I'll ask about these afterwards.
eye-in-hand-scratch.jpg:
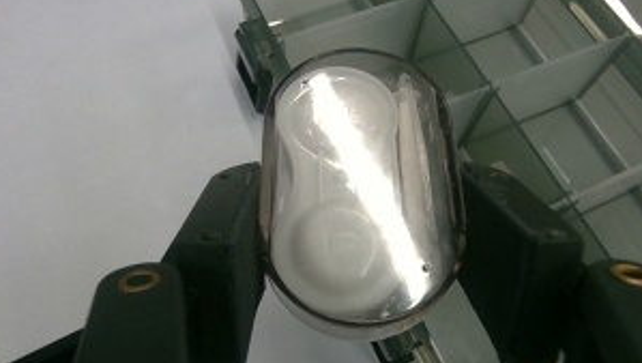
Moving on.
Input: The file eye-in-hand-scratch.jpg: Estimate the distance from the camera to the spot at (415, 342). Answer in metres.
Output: Depth: 0.132 metres.
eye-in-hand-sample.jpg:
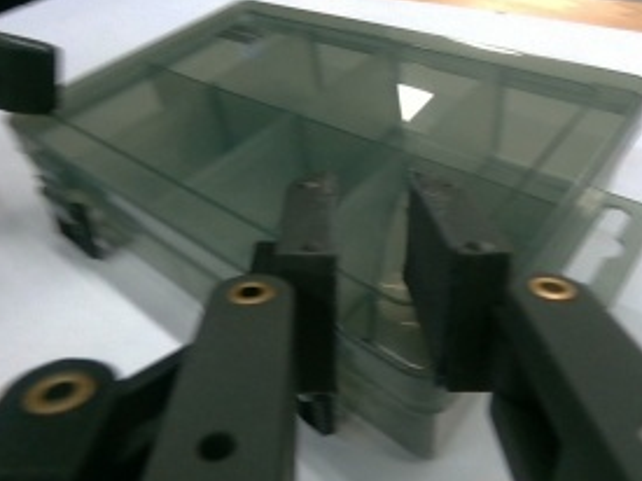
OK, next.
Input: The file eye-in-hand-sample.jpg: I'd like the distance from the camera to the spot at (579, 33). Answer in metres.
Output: The depth is 0.286 metres.
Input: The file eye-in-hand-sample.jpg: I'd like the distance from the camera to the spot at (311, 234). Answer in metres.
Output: The depth is 0.082 metres.
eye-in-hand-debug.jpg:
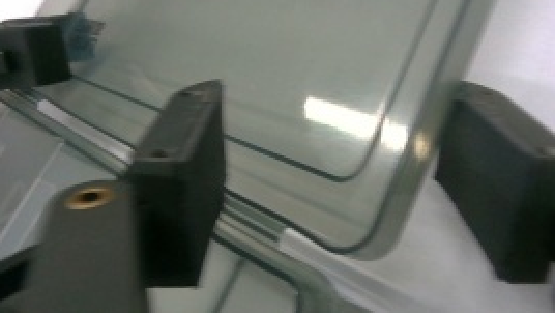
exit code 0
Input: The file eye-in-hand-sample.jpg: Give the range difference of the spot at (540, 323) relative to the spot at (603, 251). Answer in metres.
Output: About -0.102 metres.
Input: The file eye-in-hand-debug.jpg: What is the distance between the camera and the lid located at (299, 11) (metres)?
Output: Roughly 0.171 metres.
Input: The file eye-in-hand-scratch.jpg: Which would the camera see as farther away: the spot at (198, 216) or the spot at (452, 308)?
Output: The spot at (452, 308) is deeper.
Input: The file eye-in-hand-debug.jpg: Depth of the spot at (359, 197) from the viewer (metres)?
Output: 0.123 metres from the camera.
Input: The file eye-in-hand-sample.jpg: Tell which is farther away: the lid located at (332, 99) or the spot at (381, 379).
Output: The lid located at (332, 99), by depth.
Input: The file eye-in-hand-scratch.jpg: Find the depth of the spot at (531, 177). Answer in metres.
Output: Its depth is about 0.162 metres.
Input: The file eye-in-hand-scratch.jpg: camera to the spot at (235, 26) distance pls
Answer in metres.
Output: Roughly 0.234 metres from the viewpoint.
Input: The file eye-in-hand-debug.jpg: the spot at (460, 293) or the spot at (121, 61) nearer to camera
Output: Closer: the spot at (460, 293)
